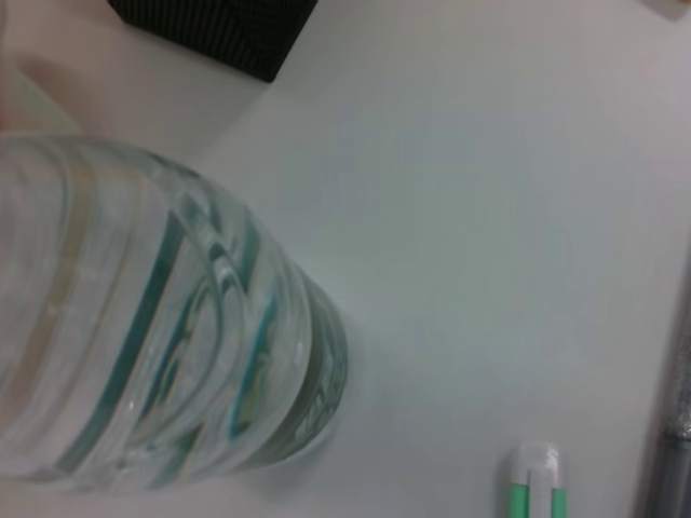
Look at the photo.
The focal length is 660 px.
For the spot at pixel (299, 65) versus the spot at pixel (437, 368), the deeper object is the spot at pixel (299, 65).
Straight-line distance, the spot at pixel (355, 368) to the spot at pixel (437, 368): 3 cm.
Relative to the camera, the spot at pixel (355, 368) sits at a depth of 22 cm.
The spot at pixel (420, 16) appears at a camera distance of 24 cm.
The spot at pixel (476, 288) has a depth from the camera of 22 cm.
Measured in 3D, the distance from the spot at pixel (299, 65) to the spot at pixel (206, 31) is 4 cm.
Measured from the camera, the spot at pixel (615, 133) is 22 cm away.
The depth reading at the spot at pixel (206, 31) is 23 cm.
